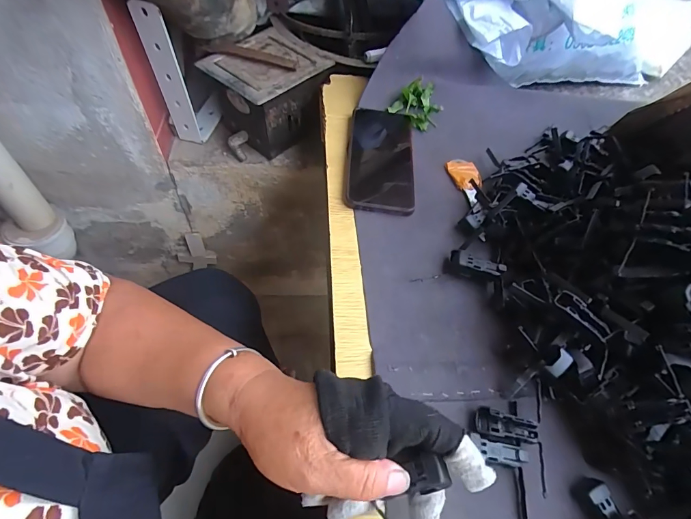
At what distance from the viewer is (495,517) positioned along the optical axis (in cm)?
27.8

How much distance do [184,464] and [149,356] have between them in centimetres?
18.1

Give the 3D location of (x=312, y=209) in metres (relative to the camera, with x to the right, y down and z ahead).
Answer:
(-0.057, -0.085, 0.662)

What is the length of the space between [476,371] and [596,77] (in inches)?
28.08

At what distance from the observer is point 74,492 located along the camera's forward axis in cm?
22.0

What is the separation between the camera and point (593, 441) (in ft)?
1.009

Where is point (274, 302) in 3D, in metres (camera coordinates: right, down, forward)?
(-0.171, 0.104, 0.922)

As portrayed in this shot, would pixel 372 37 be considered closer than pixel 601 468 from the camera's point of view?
No

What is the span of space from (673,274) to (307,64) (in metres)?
0.472

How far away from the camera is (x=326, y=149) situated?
0.474 meters

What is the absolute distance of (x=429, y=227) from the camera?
42.1cm

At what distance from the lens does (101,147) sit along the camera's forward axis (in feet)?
1.737

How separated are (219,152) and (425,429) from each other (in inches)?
19.82

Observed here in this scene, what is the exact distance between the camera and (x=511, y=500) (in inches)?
11.21

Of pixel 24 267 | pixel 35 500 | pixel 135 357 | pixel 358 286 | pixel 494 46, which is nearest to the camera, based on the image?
pixel 35 500

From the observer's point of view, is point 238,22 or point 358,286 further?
point 238,22

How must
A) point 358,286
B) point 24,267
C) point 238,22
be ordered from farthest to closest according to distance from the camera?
point 238,22, point 358,286, point 24,267

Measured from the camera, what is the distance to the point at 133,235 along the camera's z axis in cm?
68.8

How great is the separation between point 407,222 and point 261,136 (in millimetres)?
271

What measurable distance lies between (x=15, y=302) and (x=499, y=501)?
35.3 cm

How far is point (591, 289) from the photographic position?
0.327 metres

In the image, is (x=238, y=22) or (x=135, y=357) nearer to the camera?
(x=135, y=357)

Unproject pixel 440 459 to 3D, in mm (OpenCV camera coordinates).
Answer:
(55, 116, 223)
